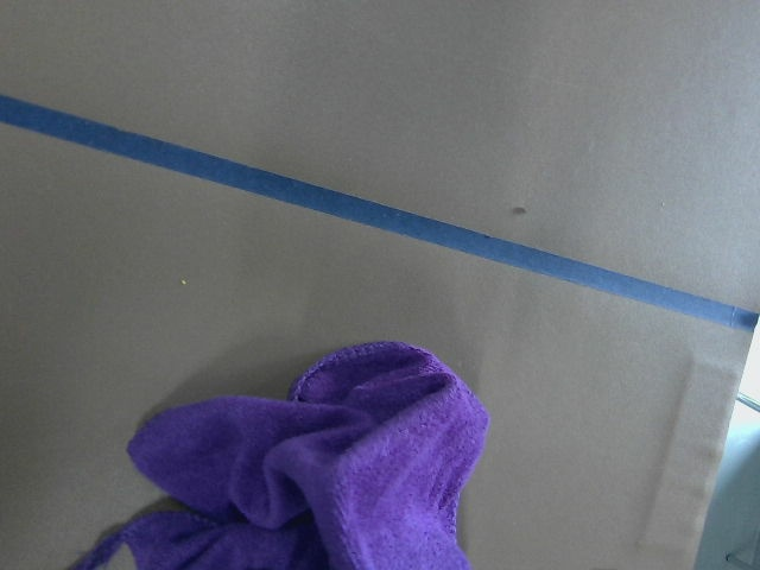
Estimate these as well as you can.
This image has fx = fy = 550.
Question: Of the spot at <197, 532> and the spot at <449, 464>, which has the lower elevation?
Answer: It's the spot at <197, 532>.

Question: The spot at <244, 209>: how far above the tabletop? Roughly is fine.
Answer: It's 0 millimeters up.

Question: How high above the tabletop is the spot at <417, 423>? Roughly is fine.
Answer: Its height is 65 millimeters.

